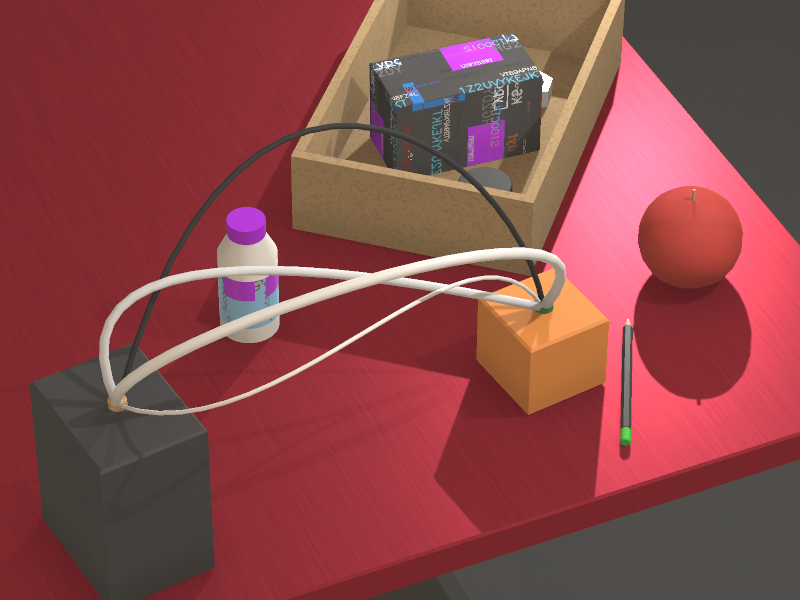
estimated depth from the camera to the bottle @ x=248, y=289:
2.41 m
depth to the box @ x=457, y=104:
2.56 m
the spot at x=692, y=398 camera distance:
2.40 m
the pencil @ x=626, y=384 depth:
2.40 m
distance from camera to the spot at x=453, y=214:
2.49 m
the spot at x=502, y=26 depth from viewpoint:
2.73 m
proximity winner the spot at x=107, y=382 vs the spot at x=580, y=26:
the spot at x=107, y=382
